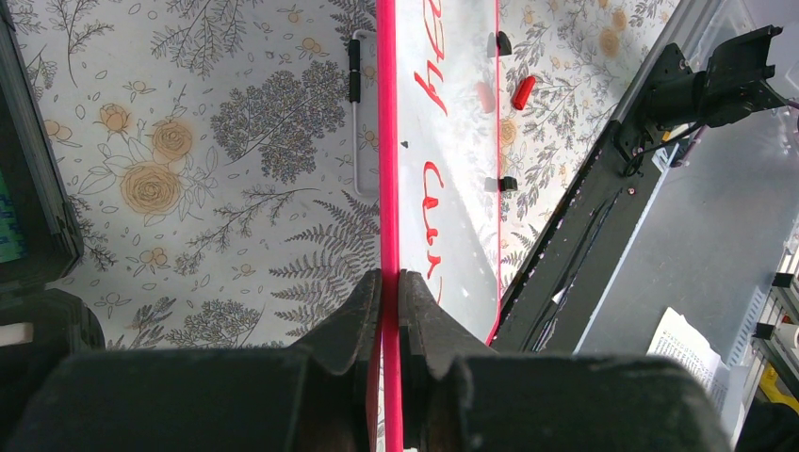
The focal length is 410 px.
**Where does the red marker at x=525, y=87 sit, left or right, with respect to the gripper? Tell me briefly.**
Confirmed: right.

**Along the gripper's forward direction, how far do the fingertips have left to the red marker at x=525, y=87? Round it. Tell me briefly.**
Estimated 34 cm.

